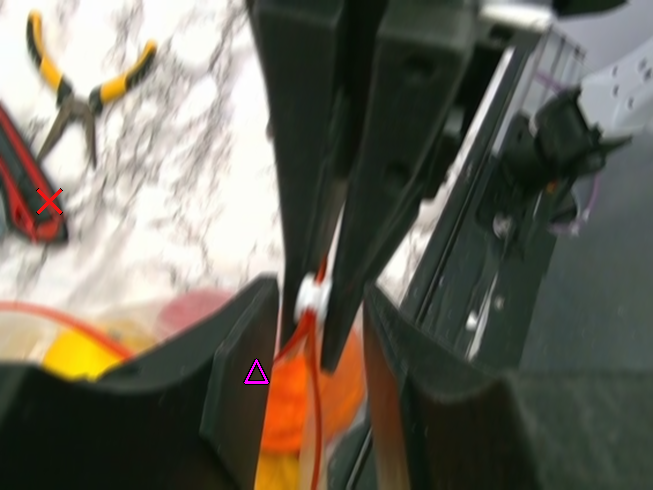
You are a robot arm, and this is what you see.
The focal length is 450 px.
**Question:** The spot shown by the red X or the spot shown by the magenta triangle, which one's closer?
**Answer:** the spot shown by the magenta triangle

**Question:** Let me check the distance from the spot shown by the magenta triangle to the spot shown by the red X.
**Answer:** 345 mm

